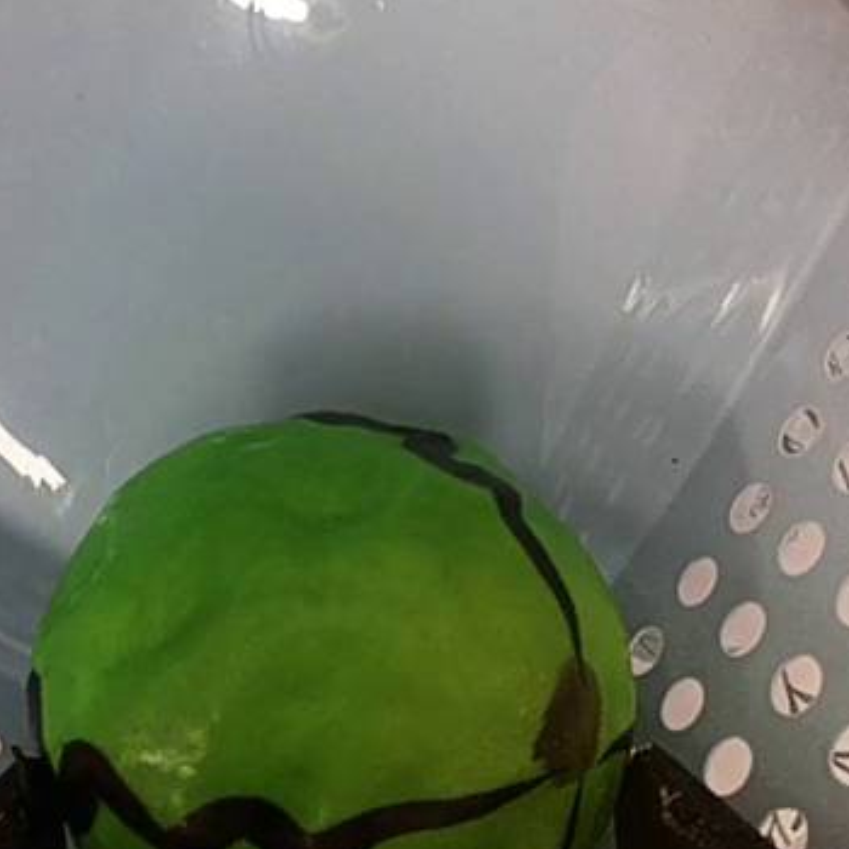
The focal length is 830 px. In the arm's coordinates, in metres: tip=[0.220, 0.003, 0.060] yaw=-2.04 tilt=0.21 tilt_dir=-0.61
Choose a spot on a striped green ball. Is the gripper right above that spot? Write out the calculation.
Striped green ball: at (323, 673)
Spot straight below the gripper: (337, 797)
Offset right in the image ≈ -0.001 m
Offset up in the image ≈ 0.029 m
Image right, in the arm's axes = (cos(yaw), sin(yaw)) = (cos(-2.04), sin(-2.04)) = (-0.452, -0.892)
Image up, in the arm's axes = (-sin(yaw), cos(yaw)) = (0.892, -0.452)
Move = offset right × image right + offset up × image up = -0.001 × (-0.452, -0.892) + 0.029 × (0.892, -0.452) = (0.026, -0.012) m
Goal = tip + move = (0.220, 0.003) + (0.026, -0.012) = (0.246, -0.009) m
Length of the move = √(0.026² + (-0.012)²) = 0.029 m
Lined up (within 0.02 m)? 0.029 ≥ 0.02, so no
